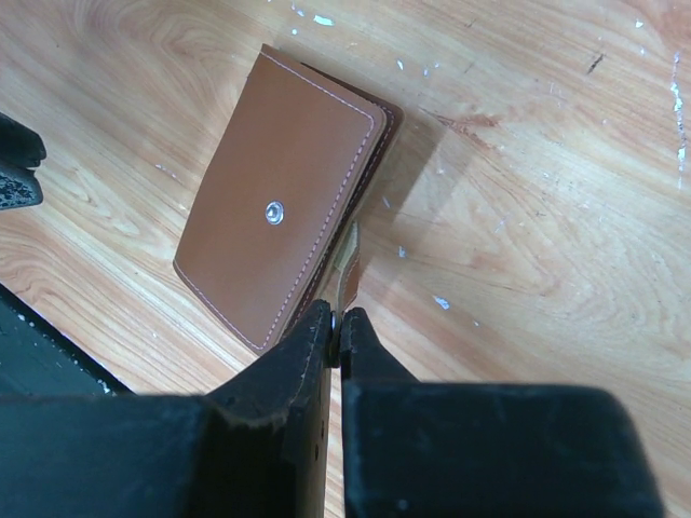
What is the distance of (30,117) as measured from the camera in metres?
0.250

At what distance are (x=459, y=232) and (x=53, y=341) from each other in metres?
0.239

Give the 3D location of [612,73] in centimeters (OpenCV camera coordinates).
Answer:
(9.3, -6.4, 15.6)

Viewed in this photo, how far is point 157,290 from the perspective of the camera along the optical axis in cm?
23.8

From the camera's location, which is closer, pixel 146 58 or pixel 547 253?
pixel 547 253

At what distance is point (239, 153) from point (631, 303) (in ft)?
0.529

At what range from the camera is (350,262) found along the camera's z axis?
0.191 m

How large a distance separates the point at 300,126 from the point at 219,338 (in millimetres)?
114

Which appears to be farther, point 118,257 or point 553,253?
point 118,257

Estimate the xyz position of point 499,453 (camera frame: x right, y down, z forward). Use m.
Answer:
(0.010, 0.013, 0.031)

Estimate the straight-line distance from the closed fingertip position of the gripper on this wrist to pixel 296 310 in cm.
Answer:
3.3

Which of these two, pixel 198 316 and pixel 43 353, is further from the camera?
pixel 43 353

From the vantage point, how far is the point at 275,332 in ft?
0.584

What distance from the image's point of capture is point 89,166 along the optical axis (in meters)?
0.242

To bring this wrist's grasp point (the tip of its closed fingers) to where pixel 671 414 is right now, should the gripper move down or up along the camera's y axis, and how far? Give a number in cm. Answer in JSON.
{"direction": "down", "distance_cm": 4.0}

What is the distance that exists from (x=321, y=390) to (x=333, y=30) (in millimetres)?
153

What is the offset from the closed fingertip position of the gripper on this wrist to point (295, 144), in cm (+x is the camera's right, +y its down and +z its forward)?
(-1.7, -6.0, 2.4)

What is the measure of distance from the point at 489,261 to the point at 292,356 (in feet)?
0.357

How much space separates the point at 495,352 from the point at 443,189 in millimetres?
68

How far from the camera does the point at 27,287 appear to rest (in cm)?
27.0

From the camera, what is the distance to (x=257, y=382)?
83 millimetres

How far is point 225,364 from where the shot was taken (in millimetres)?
230

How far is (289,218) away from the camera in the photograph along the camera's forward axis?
0.175m

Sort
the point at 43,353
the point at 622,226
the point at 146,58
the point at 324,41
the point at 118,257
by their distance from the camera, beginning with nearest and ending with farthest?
1. the point at 622,226
2. the point at 324,41
3. the point at 146,58
4. the point at 118,257
5. the point at 43,353

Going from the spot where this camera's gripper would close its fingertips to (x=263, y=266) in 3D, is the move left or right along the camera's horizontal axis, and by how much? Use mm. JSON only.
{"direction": "left", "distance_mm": 29}

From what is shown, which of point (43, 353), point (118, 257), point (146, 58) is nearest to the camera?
point (146, 58)

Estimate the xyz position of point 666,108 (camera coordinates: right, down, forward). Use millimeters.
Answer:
(109, -51, 153)
